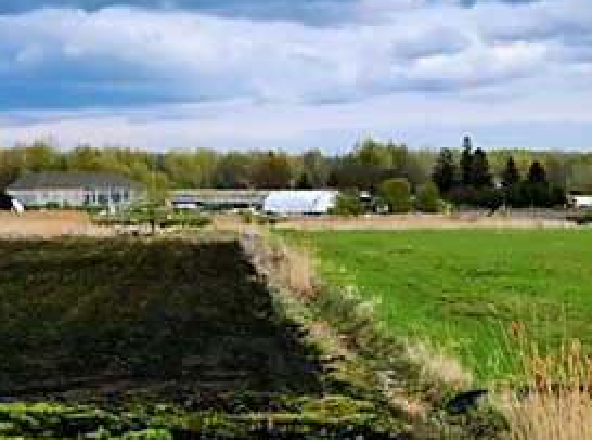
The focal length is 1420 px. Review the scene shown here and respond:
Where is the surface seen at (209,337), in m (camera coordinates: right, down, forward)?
(-2.11, 2.88, 35.26)

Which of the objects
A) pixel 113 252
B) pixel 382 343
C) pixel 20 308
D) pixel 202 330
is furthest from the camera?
pixel 113 252

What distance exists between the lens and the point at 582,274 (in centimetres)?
5096

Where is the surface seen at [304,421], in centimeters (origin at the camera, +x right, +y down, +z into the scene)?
(14, 314, 2217)

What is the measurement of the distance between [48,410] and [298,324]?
14.6m

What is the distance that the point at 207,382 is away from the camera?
27245mm

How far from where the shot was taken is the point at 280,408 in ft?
77.4

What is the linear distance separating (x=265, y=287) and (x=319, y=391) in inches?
978

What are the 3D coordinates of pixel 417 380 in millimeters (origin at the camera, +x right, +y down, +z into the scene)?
(2131, 2827, 24942)

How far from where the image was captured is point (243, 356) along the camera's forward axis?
31.1m

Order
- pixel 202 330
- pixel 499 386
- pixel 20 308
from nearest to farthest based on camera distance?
pixel 499 386
pixel 202 330
pixel 20 308

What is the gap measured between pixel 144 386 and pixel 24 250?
177 feet

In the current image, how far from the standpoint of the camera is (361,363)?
1136 inches

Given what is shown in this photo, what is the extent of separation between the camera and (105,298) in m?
47.3

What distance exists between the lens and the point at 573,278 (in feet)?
161

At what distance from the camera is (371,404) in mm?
23598

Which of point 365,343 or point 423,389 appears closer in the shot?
point 423,389

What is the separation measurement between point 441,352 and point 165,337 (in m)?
10.6

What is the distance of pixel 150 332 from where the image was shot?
120 ft

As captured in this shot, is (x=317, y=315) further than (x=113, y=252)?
No

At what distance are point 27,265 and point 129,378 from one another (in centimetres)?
3834

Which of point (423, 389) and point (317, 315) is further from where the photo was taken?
point (317, 315)

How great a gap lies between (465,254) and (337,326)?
1189 inches
